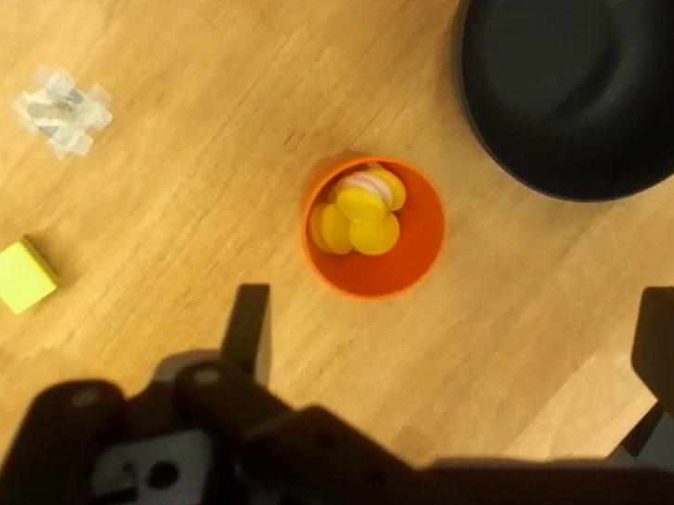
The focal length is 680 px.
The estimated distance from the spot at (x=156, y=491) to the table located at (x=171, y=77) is 32.1 cm.
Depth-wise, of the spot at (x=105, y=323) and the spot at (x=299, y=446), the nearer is the spot at (x=299, y=446).
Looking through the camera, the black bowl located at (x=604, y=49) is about 43.1 cm away.
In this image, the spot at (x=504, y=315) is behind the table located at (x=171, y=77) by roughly 7.9 cm.
